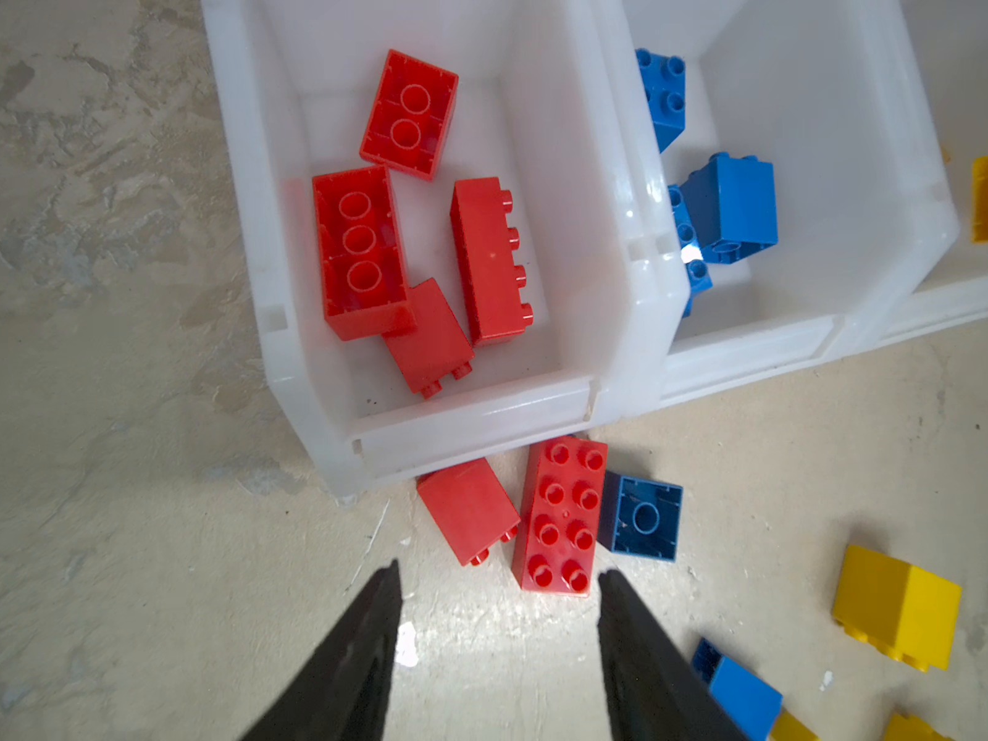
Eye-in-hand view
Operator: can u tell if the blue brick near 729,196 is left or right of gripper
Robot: Right, that's it.
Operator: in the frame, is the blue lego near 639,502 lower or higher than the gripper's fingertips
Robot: The blue lego near 639,502 is higher in the frame.
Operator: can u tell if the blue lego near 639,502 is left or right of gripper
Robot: Right, that's it.
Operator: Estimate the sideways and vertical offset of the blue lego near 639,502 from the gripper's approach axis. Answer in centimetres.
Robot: You'd move 6.4 centimetres right and 5.2 centimetres down.
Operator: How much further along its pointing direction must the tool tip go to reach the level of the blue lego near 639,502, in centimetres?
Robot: Roughly 8.0 centimetres.
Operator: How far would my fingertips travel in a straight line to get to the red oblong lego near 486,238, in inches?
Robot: It measures 5.0 inches.
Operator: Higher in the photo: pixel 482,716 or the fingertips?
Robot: The fingertips are higher in the photo.
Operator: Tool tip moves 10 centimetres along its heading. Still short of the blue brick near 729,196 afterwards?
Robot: yes
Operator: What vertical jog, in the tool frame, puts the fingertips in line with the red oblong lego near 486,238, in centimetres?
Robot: You'd move 5.2 centimetres up.
